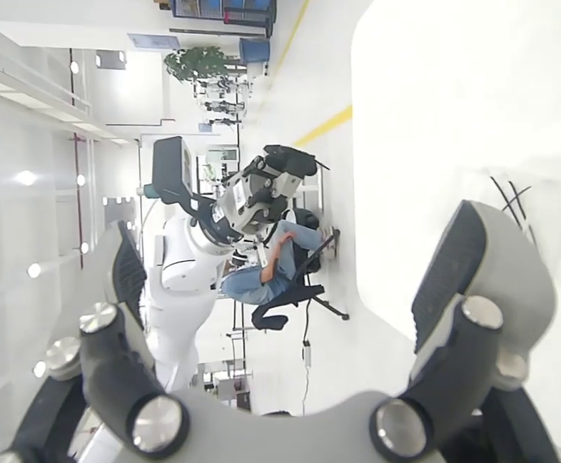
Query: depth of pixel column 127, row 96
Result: 21.9 ft
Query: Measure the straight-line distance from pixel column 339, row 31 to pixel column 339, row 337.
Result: 8.6 ft
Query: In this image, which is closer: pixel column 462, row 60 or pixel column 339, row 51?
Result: pixel column 462, row 60
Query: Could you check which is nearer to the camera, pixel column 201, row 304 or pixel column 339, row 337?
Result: pixel column 201, row 304
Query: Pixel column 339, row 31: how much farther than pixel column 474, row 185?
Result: 6.8 ft
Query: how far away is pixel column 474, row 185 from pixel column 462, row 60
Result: 0.5 ft
